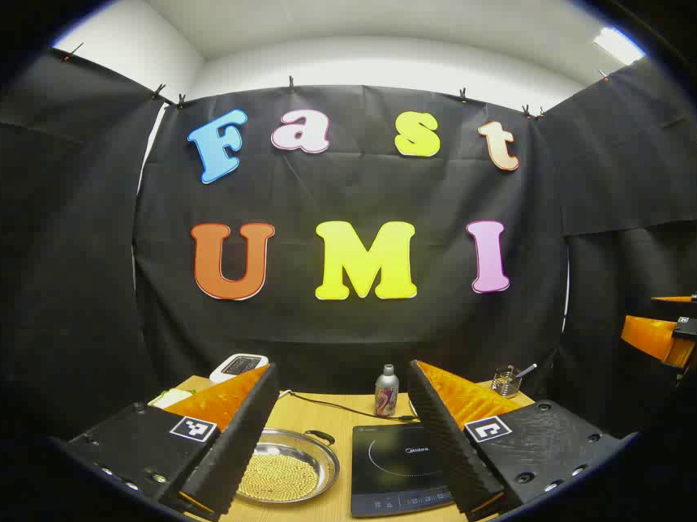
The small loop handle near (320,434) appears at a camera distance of 47.5 centimetres.
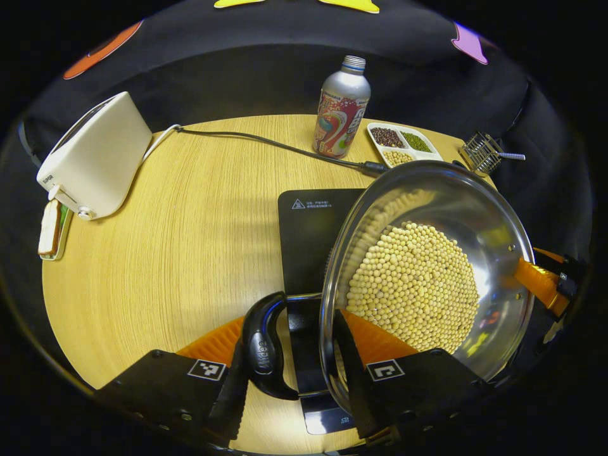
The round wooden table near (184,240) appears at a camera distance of 22.7 centimetres.
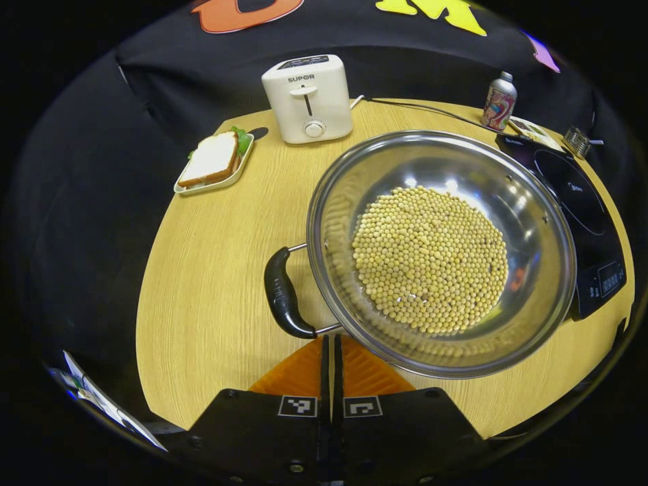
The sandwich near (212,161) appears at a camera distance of 30.3 centimetres.
